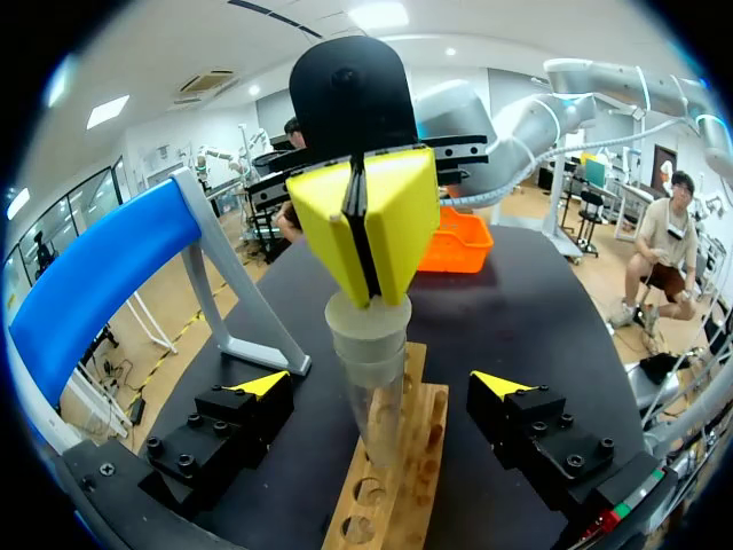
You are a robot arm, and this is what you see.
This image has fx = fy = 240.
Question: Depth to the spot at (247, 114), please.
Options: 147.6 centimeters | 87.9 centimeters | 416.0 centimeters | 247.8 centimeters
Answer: 416.0 centimeters

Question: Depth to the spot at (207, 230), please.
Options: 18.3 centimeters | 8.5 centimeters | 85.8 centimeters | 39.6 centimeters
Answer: 18.3 centimeters

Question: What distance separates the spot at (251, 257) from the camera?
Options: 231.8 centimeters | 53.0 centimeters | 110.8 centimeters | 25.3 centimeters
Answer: 231.8 centimeters

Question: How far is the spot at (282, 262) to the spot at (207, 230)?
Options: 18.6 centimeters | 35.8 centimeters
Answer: 35.8 centimeters

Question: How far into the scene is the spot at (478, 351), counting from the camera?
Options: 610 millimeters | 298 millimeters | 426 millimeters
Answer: 298 millimeters

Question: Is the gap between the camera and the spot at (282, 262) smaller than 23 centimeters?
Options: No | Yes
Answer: No

